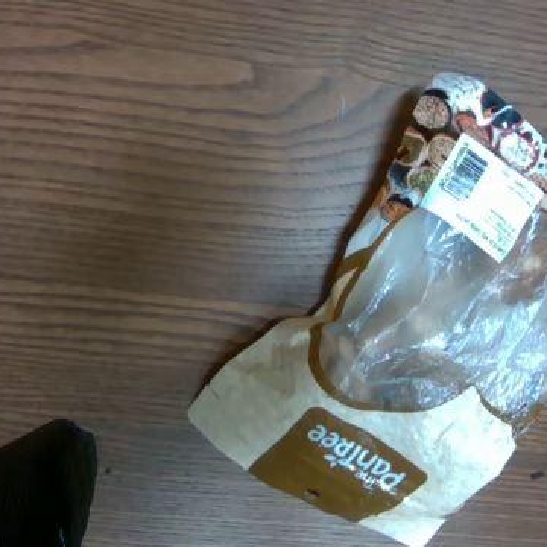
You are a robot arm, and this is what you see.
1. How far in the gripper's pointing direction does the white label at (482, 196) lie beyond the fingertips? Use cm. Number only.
13.9
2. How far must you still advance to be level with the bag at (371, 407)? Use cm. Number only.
10.2
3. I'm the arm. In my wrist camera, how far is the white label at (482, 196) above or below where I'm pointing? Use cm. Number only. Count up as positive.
+0.8
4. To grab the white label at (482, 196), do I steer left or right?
right
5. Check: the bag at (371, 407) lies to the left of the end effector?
No
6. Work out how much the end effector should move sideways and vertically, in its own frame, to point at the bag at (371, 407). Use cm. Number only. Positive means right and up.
[+2.1, -7.8]
